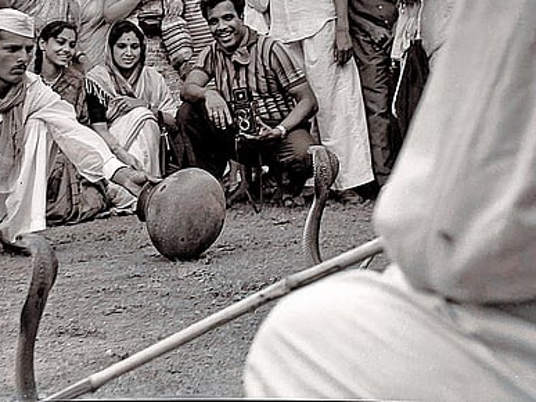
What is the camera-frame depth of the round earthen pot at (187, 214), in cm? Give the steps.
Opposite edges: (181, 169), (181, 261)
Real size parallel to the image plane ≈ 29.6 cm
Apparent size = 261 - 169 = 92 px
Focal length ≈ 1320 px
Distance = focal length × real size / apparent size = 1320 × 29.6 / 92 = 424.7 cm
